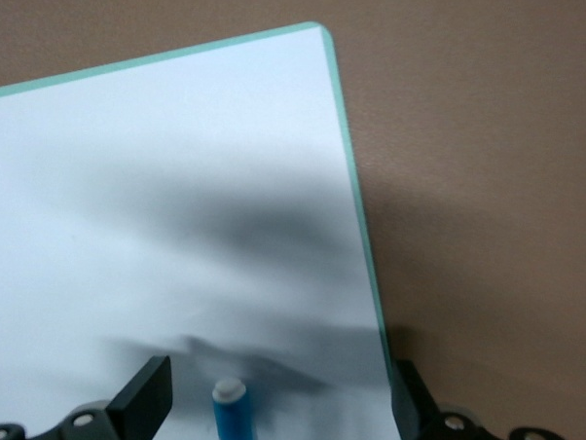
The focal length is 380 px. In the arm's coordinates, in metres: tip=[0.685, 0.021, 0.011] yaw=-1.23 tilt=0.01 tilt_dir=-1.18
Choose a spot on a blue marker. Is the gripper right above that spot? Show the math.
Blue marker: pixel (231, 399)
Going straight down, the gripper lands at: (286, 355)
Error right in the image ≈ -0.025 m
Error up in the image ≈ -0.017 m
Image right, in the arm's axes = (cos(yaw), sin(yaw)) = (cos(-1.23), sin(-1.23)) = (0.334, -0.942)
Image up, in the arm's axes = (-sin(yaw), cos(yaw)) = (0.942, 0.334)
Move = error right × image right + error up × image up = -0.025 × (0.334, -0.942) + (-0.017) × (0.942, 0.334) = (-0.024, 0.018) m
New position = tip + move = (0.685, 0.021) + (-0.024, 0.018) = (0.661, 0.039) m
Length of the move = √((-0.024)² + 0.018²) = 0.030 m
Lined up (within 0.02 m)? 0.030 ≥ 0.02, so no
